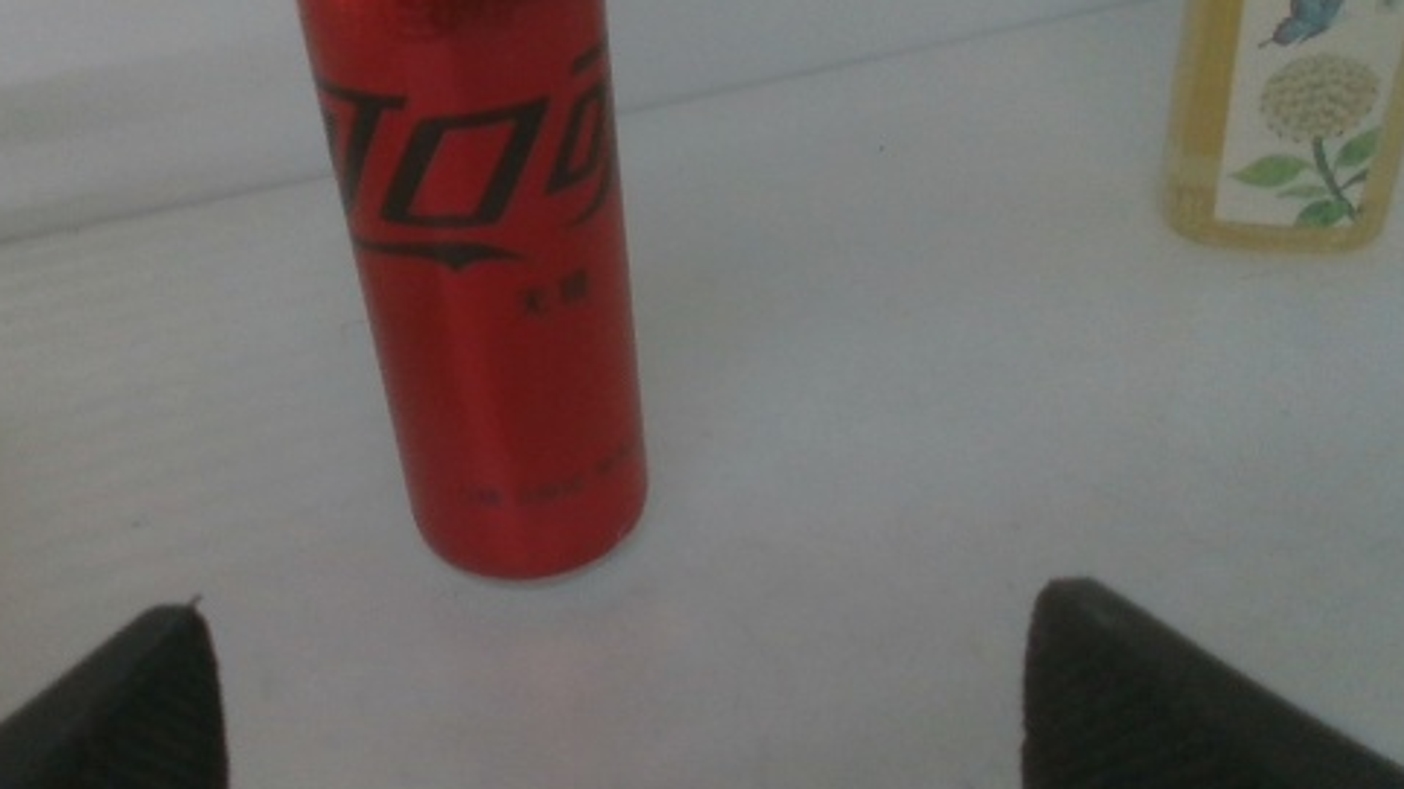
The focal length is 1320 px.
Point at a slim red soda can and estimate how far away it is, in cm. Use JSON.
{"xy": [482, 211], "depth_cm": 23.2}
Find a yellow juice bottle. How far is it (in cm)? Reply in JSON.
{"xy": [1326, 33], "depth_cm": 34.7}
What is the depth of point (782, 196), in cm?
45.7
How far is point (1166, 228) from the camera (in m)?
0.41
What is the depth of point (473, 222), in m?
0.23
